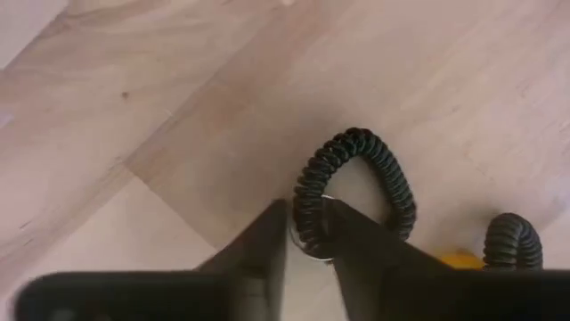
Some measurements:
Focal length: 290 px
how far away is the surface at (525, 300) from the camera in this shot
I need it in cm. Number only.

3.5

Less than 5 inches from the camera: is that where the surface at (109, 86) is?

yes

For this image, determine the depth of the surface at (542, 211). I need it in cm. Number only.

12.4

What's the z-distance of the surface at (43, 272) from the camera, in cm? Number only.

10.3

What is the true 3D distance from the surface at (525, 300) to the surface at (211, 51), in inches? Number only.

3.9

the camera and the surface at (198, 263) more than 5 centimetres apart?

yes

